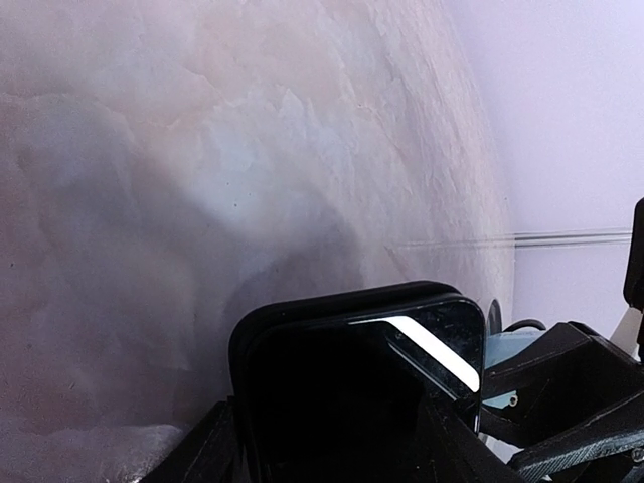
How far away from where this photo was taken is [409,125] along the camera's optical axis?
9.02 inches

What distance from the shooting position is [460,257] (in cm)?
32.3

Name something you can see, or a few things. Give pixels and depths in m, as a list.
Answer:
- phone case [322, 305]: 0.102 m

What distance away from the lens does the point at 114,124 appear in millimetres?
73

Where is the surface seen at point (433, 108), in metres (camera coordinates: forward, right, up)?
(0.283, 0.095, 0.116)

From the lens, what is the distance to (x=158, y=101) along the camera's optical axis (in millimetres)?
83

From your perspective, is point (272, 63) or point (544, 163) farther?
point (544, 163)

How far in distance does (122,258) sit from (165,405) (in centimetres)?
4.0

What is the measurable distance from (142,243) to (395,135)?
0.170m

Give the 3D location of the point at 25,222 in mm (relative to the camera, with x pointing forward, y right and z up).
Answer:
(55, -62, 4)

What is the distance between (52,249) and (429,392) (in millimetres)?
111

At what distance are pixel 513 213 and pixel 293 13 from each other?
0.840 m

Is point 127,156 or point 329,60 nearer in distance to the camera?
point 127,156

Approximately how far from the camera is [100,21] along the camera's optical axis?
66 millimetres

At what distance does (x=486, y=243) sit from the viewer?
0.457 m

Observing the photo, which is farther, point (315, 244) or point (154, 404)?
point (315, 244)

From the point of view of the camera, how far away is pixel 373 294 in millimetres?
108

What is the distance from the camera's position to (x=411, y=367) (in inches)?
3.96
